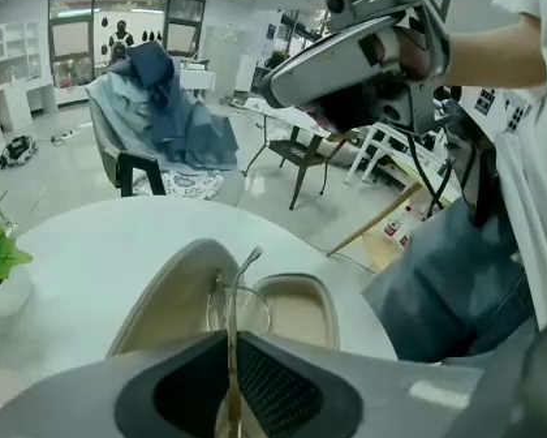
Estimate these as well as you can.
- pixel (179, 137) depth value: 63.8 cm
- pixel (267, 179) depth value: 180.9 cm
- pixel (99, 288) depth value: 12.6 cm
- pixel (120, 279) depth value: 14.2 cm
